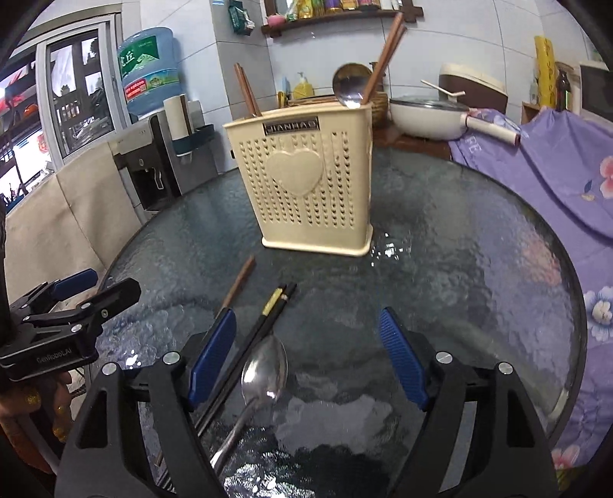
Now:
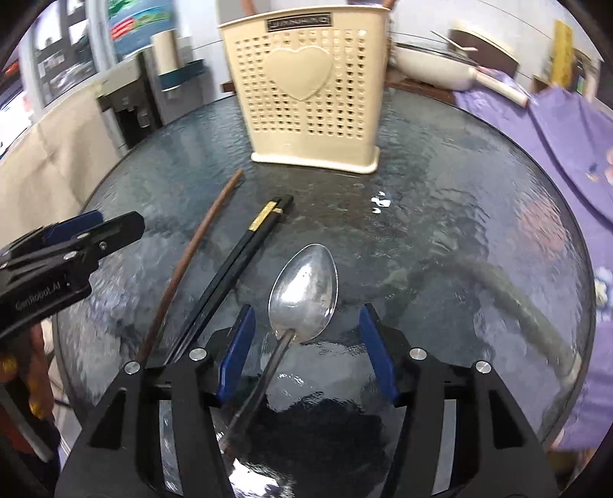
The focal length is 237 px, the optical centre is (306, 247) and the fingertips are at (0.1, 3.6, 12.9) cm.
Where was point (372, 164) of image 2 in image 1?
[365, 246]
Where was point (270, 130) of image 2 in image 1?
[275, 220]
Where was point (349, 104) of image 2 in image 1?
[340, 199]
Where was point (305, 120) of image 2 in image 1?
[304, 213]
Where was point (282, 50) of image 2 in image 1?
[280, 153]
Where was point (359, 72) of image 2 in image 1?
[346, 171]
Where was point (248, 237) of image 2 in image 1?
[262, 321]
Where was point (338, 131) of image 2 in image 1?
[333, 221]
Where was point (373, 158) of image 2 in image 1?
[366, 240]
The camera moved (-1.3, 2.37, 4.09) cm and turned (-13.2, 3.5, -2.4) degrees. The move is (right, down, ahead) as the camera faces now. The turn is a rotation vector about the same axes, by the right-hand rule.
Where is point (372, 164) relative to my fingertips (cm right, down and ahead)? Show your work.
In image 1: (365, 246)
Lens distortion: too large to triangulate
Depth ≈ 21.8 cm
Right of the camera ≈ 6.5 cm
Down from the camera ≈ -8.2 cm
From the fingertips = (right, down, depth) - fingertips = (6.5, -8.2, 21.8) - (0.1, 3.6, 12.9) = (6.4, -11.8, 8.9) cm
If I closed now, would that point be between the fingertips? no
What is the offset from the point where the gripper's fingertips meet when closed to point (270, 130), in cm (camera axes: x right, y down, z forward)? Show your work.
In image 1: (275, 220)
Lens distortion: too large to triangulate
Depth ≈ 21.4 cm
Right of the camera ≈ -3.6 cm
Down from the camera ≈ -11.7 cm
From the fingertips = (right, down, depth) - fingertips = (-3.6, -11.7, 21.4) - (0.1, 3.6, 12.9) = (-3.7, -15.3, 8.5) cm
If I closed now, would that point be between the fingertips? no
